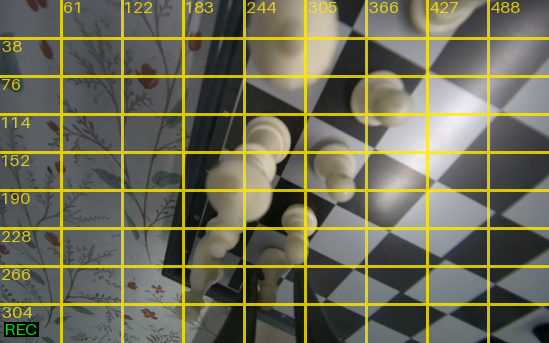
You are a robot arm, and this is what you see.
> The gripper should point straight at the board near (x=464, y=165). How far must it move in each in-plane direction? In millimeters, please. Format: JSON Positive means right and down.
{"right_mm": 71, "down_mm": -58}
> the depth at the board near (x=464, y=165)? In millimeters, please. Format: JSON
{"result_mm": 71}
